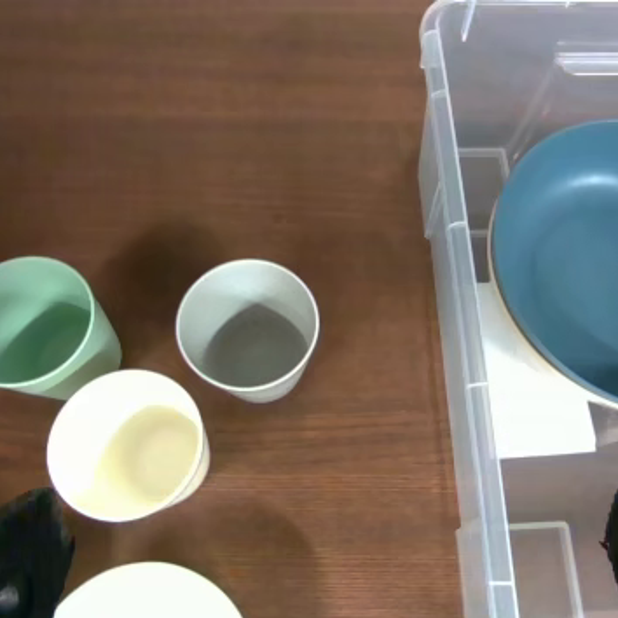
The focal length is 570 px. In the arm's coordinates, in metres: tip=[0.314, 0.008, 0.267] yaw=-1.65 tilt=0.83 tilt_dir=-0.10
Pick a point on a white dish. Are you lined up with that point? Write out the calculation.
White dish: pixel (145, 594)
Going straight down, the gripper lands at: (330, 534)
Offset right in the image ≈ -0.103 m
Offset up in the image ≈ -0.032 m
Image right, in the arm's axes = (cos(yaw), sin(yaw)) = (cos(-1.65), sin(-1.65)) = (-0.079, -0.997)
Image up, in the arm's axes = (-sin(yaw), cos(yaw)) = (0.997, -0.079)
Move = offset right × image right + offset up × image up = -0.103 × (-0.079, -0.997) + (-0.032) × (0.997, -0.079) = (-0.024, 0.105) m
Target = tip + move = (0.314, 0.008) + (-0.024, 0.105) = (0.290, 0.113) m
Length of the move = √((-0.024)² + 0.105²) = 0.108 m
Lined up (within 0.02 m)? 0.108 ≥ 0.02, so no
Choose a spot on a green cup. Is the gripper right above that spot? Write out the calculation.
Green cup: pixel (30, 332)
Going straight down, the gripper lands at: (330, 534)
Offset right in the image ≈ -0.196 m
Offset up in the image ≈ 0.120 m
Image right, in the arm's axes = (cos(yaw), sin(yaw)) = (cos(-1.65), sin(-1.65)) = (-0.079, -0.997)
Image up, in the arm's axes = (-sin(yaw), cos(yaw)) = (0.997, -0.079)
Move = offset right × image right + offset up × image up = -0.196 × (-0.079, -0.997) + 0.120 × (0.997, -0.079) = (0.135, 0.186) m
Target = tip + move = (0.314, 0.008) + (0.135, 0.186) = (0.449, 0.194) m
Length of the move = √(0.135² + 0.186²) = 0.230 m
Lined up (within 0.02 m)? 0.230 ≥ 0.02, so no
